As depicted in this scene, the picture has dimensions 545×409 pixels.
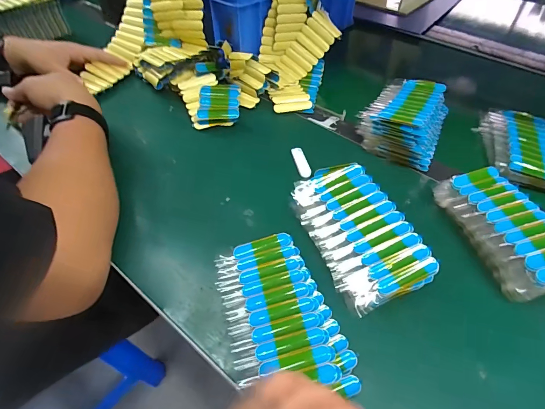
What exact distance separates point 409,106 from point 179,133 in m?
0.349

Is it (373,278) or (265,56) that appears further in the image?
(265,56)

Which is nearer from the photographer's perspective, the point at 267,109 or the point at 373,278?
the point at 373,278

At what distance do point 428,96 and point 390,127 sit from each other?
0.361 ft

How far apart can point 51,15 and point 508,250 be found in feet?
2.996

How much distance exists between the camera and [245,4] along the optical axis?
1.787 ft

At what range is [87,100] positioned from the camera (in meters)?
0.454

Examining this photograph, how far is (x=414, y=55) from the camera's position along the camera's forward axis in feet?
3.354

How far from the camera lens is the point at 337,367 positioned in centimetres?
28.2

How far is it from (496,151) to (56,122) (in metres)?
0.585

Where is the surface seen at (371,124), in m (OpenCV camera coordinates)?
(0.141, -0.113, 0.464)

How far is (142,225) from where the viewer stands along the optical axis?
1.456ft

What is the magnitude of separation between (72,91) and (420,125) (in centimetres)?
47.0

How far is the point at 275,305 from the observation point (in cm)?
32.1

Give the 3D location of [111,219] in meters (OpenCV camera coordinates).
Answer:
(-0.179, 0.017, 0.384)

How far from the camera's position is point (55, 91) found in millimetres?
451

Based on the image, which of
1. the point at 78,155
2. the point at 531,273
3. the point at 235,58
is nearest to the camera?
the point at 531,273

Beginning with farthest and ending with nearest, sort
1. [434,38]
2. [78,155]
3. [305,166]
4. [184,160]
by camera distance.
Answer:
[434,38]
[184,160]
[305,166]
[78,155]

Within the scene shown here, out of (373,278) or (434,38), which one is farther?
(434,38)

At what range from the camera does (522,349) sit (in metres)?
0.304

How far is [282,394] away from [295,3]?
0.600 metres

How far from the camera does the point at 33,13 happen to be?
0.693 meters

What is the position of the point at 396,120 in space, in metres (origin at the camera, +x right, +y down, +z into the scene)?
(0.169, -0.115, 0.445)
